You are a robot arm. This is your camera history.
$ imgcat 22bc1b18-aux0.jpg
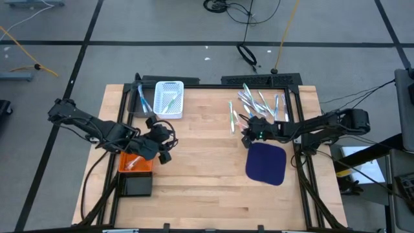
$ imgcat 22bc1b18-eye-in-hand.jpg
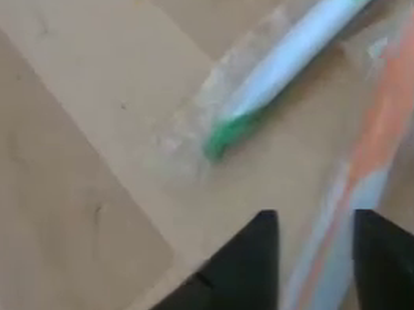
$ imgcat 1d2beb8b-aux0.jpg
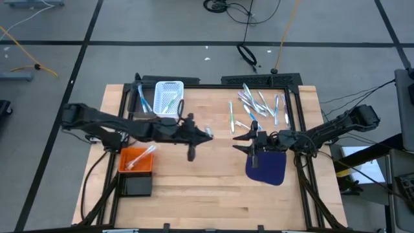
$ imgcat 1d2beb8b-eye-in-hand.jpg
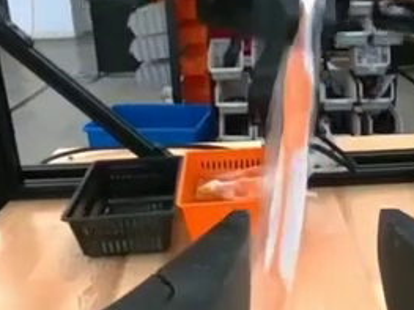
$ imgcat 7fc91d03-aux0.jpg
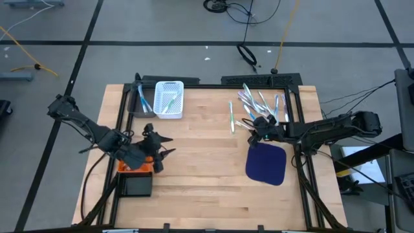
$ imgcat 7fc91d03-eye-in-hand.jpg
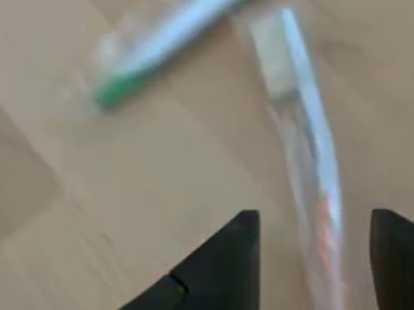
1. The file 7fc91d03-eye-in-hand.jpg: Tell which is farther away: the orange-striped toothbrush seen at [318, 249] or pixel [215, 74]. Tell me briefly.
Pixel [215, 74].
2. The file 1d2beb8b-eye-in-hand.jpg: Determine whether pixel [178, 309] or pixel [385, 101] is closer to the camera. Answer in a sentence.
Pixel [178, 309] is closer to the camera.
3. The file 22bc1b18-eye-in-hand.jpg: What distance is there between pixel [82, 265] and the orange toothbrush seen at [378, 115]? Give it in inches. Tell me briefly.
3.7 inches
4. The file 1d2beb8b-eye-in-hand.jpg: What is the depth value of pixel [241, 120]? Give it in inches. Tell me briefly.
Roughly 89.2 inches.
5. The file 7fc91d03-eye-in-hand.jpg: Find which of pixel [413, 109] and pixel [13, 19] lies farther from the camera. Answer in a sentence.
It's pixel [13, 19].
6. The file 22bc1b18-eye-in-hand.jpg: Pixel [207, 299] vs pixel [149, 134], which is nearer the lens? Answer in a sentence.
Pixel [207, 299] is closer to the camera.
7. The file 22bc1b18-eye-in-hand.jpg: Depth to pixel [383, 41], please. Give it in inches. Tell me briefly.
Approximately 5.6 inches.
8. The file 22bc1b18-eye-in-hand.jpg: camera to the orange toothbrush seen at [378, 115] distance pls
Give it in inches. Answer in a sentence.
It's about 5.3 inches away.
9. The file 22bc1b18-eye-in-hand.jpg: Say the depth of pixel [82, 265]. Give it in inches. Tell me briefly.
About 5.9 inches from the camera.
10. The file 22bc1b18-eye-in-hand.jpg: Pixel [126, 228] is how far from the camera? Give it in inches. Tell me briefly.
Depth: 5.9 inches.
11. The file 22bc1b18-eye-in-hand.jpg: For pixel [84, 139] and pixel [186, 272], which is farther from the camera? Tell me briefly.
pixel [84, 139]
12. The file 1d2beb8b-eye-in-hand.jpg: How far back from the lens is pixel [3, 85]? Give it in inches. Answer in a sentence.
Its depth is about 25.5 inches.
